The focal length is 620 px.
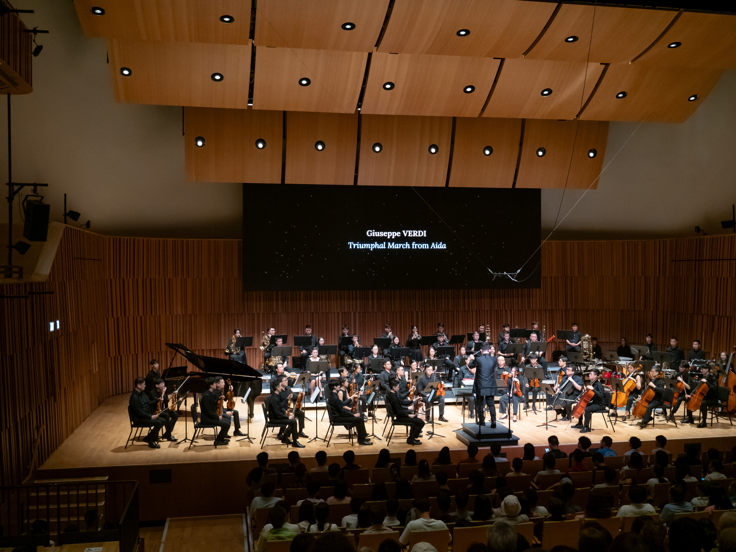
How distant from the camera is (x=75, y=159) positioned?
40.2 ft

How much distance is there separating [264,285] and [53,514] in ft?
22.7

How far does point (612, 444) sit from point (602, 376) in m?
1.96

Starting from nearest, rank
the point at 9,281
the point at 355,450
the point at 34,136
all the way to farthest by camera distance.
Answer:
1. the point at 9,281
2. the point at 355,450
3. the point at 34,136

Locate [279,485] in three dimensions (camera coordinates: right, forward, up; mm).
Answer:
(-990, 6969, -2348)

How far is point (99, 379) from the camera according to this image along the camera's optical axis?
1240cm

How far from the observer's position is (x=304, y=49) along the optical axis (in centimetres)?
1002

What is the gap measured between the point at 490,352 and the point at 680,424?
349 cm

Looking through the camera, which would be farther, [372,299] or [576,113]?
[372,299]

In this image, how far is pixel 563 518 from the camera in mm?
5070

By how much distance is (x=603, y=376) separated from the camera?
10.8 m

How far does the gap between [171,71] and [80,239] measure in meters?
3.34

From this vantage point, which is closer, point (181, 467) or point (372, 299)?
point (181, 467)

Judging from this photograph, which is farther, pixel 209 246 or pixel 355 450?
pixel 209 246

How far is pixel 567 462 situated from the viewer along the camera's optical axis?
24.1ft

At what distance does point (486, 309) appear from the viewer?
15.4m

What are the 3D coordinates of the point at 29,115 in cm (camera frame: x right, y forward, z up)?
(-602, 1108, 286)

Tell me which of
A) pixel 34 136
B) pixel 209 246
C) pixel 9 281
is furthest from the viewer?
pixel 209 246

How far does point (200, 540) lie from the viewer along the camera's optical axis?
24.8 feet

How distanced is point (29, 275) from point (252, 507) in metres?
4.92

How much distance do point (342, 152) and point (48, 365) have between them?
6950mm

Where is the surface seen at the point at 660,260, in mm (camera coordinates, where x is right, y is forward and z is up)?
(7188, 15312, 388)

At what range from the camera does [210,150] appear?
12469mm
